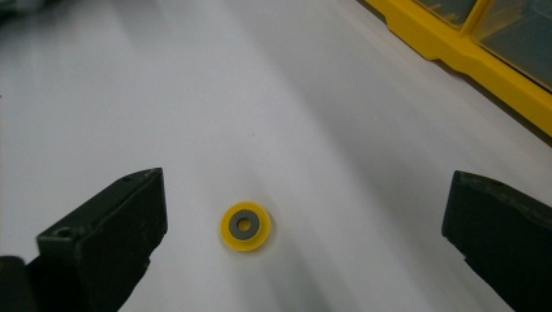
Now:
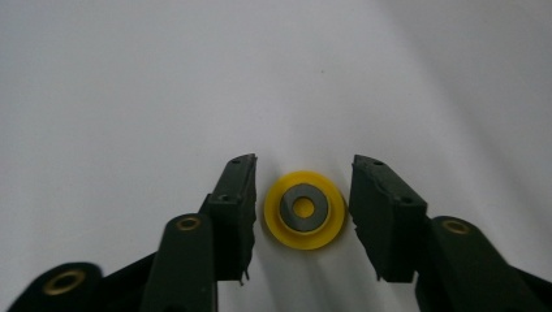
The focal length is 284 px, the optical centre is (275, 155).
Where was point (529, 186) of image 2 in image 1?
[388, 186]
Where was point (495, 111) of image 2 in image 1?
[366, 142]
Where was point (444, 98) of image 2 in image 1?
[334, 138]
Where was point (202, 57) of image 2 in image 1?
[173, 134]
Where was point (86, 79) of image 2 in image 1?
[93, 160]
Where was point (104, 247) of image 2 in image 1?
hidden
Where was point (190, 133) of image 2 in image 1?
[170, 186]
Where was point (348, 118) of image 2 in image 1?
[274, 161]
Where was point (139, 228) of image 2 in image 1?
hidden
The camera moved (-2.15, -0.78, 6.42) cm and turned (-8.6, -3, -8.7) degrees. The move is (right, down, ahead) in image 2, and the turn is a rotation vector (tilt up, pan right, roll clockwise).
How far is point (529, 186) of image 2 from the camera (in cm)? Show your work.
In image 1: (388, 186)
Lens distortion: small
Corrected for the turn = (388, 186) rotated by (8.6, 3, 8.7) degrees = (401, 162)
Shift in x = 401 - 529 = -128 px
Pixels from centre = 401 - 275 = 126 px
Depth = (focal length * move right - pixels from centre * move ahead) / shift = (284 * (-2.15) - 126 * 6.42) / (-128) = (-610.6 - 808.92) / (-128) = -1419.52 / (-128) = 11.1 cm
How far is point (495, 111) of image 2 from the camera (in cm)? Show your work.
In image 1: (366, 142)
Lens distortion: small
Corrected for the turn = (366, 142) rotated by (8.6, 3, 8.7) degrees = (388, 114)
Shift in x = 388 - 495 = -107 px
Pixels from centre = 388 - 275 = 113 px
Depth = (focal length * move right - pixels from centre * move ahead) / shift = (284 * (-2.15) - 113 * 6.42) / (-107) = (-610.6 - 725.46) / (-107) = -1336.06 / (-107) = 12.5 cm
